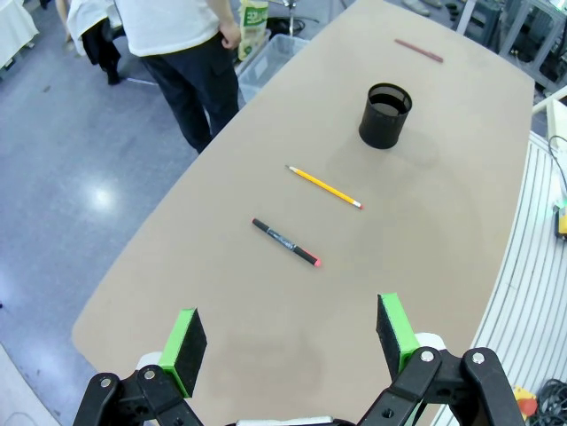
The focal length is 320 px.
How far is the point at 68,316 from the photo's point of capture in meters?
1.389

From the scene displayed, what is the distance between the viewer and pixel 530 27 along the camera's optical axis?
172.7cm

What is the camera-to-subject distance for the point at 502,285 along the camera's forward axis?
612mm

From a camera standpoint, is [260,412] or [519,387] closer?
[260,412]

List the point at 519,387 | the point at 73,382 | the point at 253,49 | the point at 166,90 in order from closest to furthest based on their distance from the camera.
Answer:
1. the point at 519,387
2. the point at 166,90
3. the point at 73,382
4. the point at 253,49

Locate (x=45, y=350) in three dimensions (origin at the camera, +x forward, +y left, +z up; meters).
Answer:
(1.313, 1.322, -0.718)

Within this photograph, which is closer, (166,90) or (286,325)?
(286,325)

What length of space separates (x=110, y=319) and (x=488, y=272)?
677mm

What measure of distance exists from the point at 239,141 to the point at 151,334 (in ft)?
1.277

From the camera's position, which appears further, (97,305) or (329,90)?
(329,90)

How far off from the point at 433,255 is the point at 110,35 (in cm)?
214.6

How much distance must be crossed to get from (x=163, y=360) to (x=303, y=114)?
600 mm

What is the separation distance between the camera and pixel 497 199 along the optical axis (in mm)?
549

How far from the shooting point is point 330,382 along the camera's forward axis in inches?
17.44

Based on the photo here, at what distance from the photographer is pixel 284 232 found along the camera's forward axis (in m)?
0.538

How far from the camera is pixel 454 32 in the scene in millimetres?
761

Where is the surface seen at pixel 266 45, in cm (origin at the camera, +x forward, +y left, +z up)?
(181.6, 12.0, 109.1)

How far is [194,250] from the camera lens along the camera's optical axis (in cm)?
52.9

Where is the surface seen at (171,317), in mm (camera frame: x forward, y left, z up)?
(487, 186, -159)

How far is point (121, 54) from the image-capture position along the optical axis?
6.949ft

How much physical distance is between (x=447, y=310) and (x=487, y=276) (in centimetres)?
10.6

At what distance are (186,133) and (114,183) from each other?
60.0cm

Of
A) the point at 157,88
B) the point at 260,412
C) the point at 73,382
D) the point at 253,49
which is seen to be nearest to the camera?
the point at 260,412
